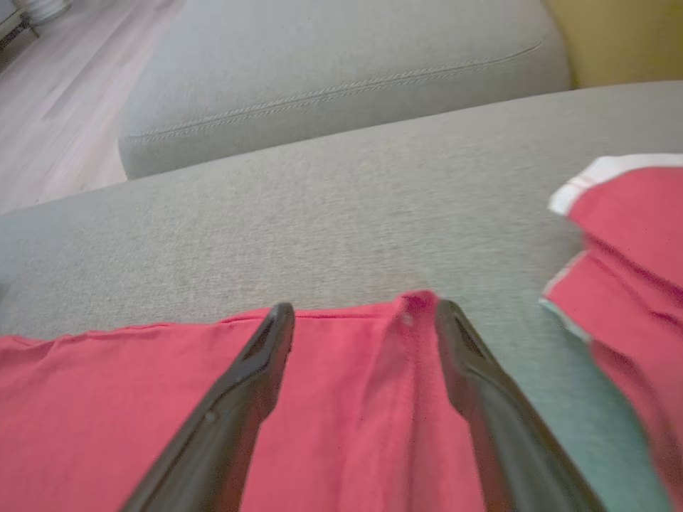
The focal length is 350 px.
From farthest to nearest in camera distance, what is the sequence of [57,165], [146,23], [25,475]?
[146,23] → [57,165] → [25,475]

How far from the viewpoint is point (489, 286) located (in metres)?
0.15

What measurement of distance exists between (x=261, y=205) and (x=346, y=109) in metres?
0.20

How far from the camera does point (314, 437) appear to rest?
0.431ft

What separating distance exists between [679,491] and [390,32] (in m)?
0.43

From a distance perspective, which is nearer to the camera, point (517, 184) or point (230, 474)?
point (230, 474)

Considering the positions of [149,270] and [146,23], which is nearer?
[149,270]

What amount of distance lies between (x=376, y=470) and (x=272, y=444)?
0.04 meters

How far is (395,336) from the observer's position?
0.14 metres

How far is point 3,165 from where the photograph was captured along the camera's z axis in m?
1.29

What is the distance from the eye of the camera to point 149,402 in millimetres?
155

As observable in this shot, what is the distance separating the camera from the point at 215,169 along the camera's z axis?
0.29m

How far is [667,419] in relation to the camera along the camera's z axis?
3.29 inches

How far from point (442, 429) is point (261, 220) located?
0.513ft

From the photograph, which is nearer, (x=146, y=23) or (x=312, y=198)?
(x=312, y=198)

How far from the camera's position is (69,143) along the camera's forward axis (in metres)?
1.25

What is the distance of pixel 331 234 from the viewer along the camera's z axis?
197 mm

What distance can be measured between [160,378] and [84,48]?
7.734 ft

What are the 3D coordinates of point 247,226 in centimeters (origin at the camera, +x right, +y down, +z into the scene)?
(-5.7, -1.8, 21.7)

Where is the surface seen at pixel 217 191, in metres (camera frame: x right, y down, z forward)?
(-0.088, -0.045, 0.257)

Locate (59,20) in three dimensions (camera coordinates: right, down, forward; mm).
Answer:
(-1819, -1518, 2359)

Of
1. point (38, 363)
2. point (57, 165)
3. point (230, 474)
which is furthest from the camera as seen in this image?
point (57, 165)

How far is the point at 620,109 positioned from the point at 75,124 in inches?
64.75
